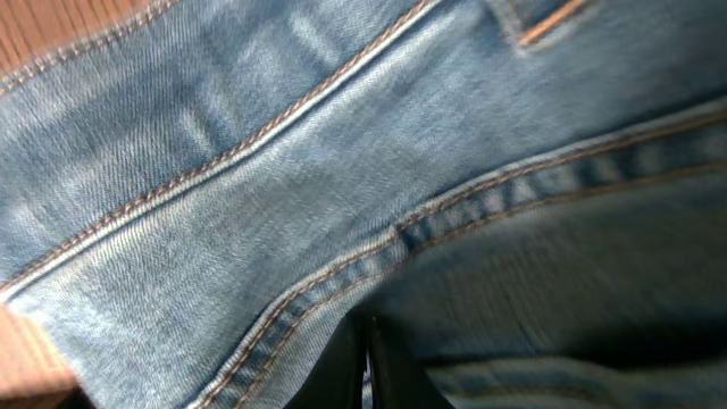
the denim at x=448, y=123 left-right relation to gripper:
right
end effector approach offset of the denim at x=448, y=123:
4.1 centimetres
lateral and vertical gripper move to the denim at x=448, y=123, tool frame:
2.5 centimetres to the right and 4.5 centimetres up
